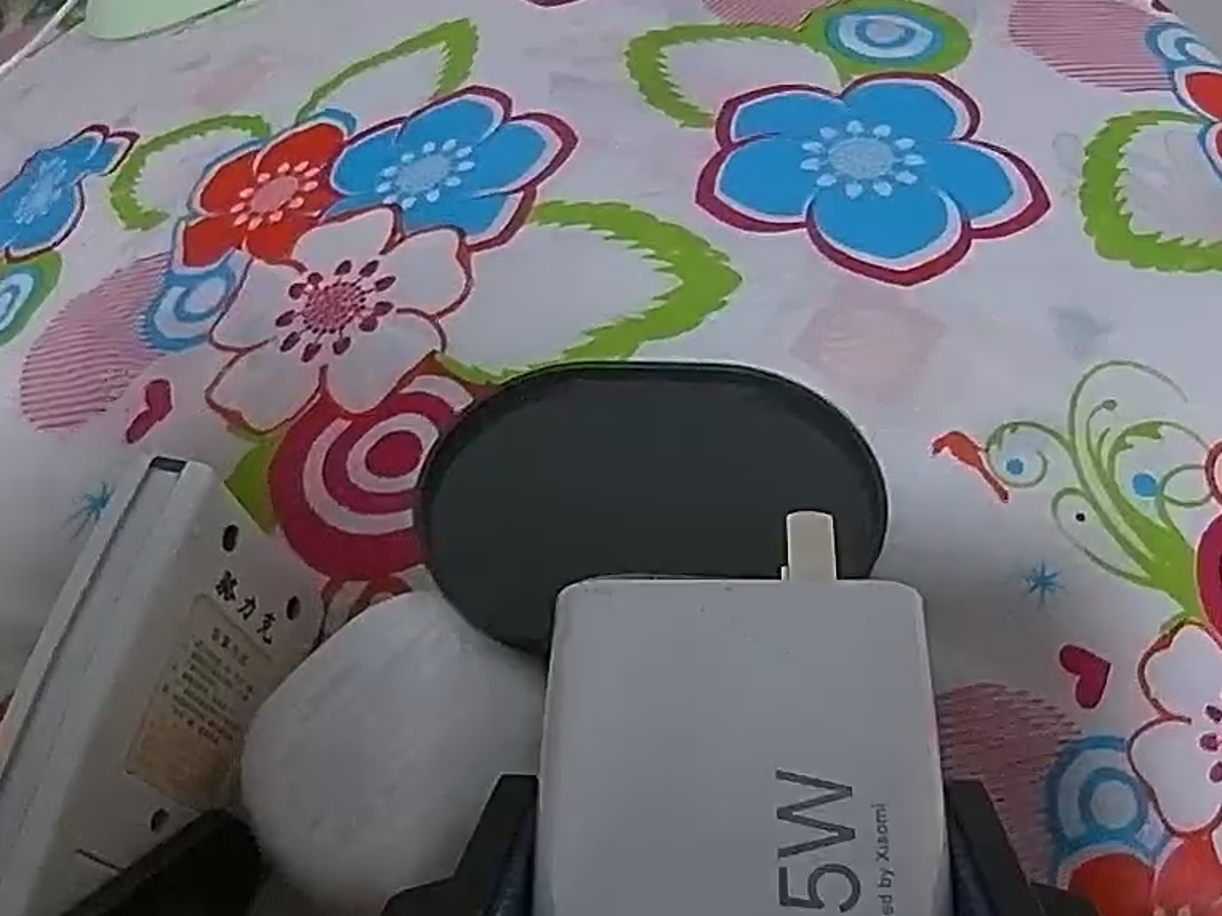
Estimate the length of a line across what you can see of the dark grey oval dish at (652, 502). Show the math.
Real size ≈ 7.4 cm
Edge pixels: (422, 547), (857, 430)
Size in the image = √((857 − 422)² + (547 − 430)²) = 450 px
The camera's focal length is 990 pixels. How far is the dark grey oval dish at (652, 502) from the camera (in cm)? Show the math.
Depth = focal length × real size / size in the image = 990 × 7.4 / 450 = 16.3 cm
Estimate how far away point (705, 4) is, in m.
0.28
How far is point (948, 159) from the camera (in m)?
0.23
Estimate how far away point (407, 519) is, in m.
0.18
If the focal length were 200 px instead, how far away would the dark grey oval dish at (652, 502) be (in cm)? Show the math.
Depth = focal length × real size / size in the image = 200 × 7.4 / 450 = 3.3 cm
